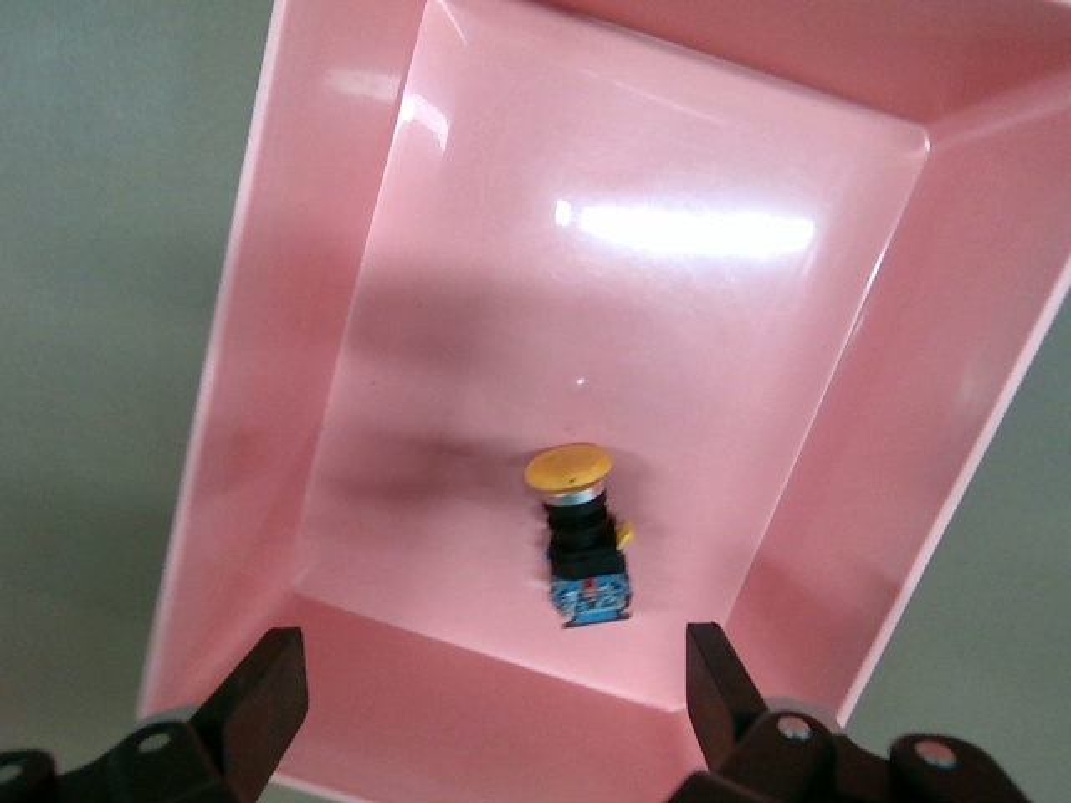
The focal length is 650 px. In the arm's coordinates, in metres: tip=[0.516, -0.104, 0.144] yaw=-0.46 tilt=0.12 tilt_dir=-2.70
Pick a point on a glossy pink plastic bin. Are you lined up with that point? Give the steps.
Glossy pink plastic bin: at (742, 243)
Where the gripper would land: (533, 480)
Gap right in the picture ≈ 0.090 m
Gap up in the picture ≈ 0.102 m
Picture right, in the arm's axes = (cos(yaw), sin(yaw)) = (cos(-0.46), sin(-0.46)) = (0.896, -0.444)
Picture up, in the arm's axes = (-sin(yaw), cos(yaw)) = (0.444, 0.896)
Move = gap right × picture right + gap up × picture up = 0.090 × (0.896, -0.444) + 0.102 × (0.444, 0.896) = (0.126, 0.051) m
Target = tip + move = (0.516, -0.104) + (0.126, 0.051) = (0.642, -0.053) m
Length of the move = √(0.126² + 0.051²) = 0.136 m
Lined up (within 0.02 m)? 0.136 ≥ 0.02, so no
